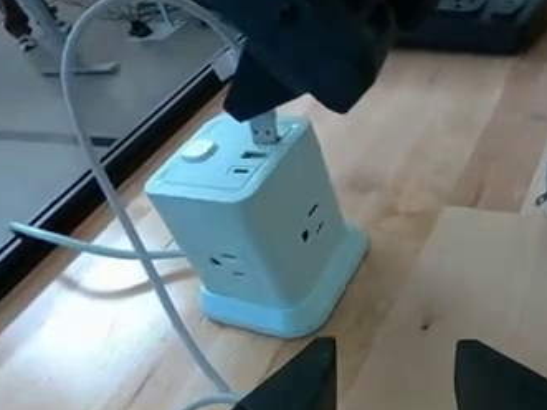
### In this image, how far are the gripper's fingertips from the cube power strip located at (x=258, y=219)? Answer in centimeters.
~15.0 centimeters

